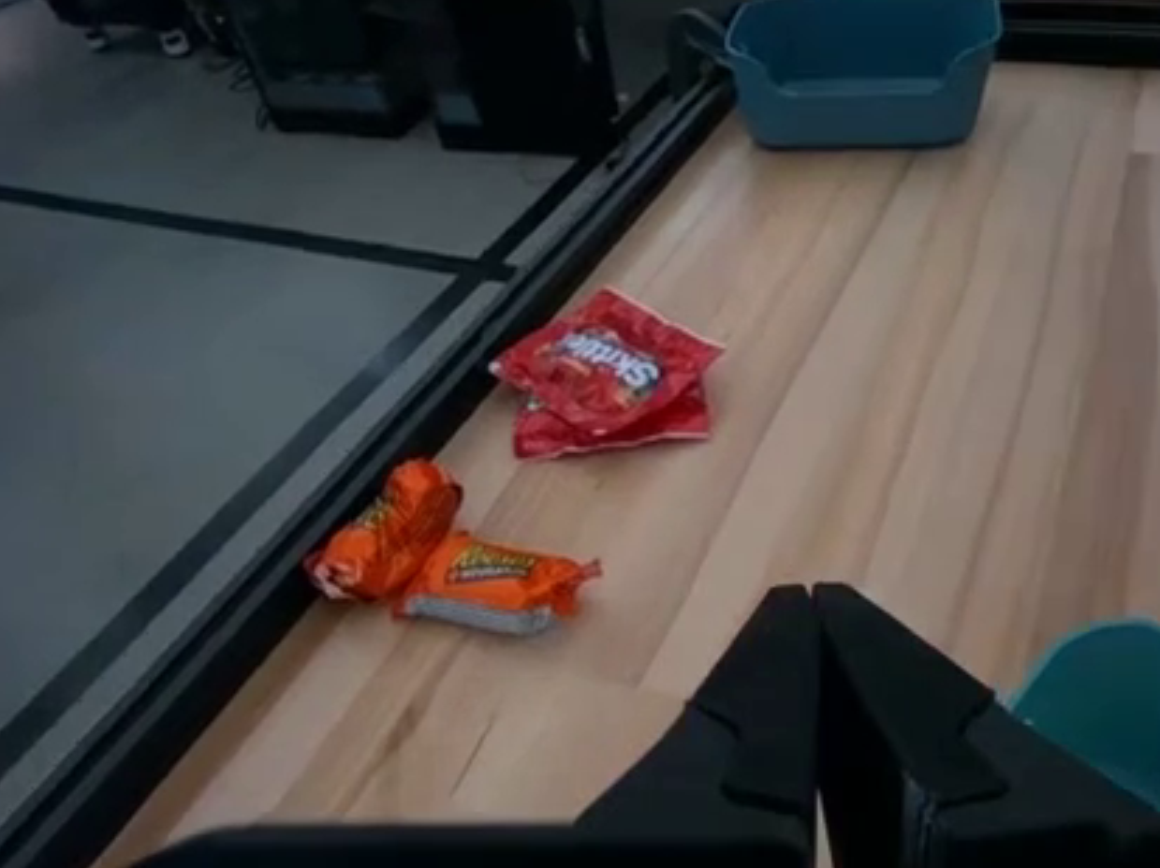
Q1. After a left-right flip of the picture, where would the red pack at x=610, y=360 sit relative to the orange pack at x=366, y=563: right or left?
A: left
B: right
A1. A

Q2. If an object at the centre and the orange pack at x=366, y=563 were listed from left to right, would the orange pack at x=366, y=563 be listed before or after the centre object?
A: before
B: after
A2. A

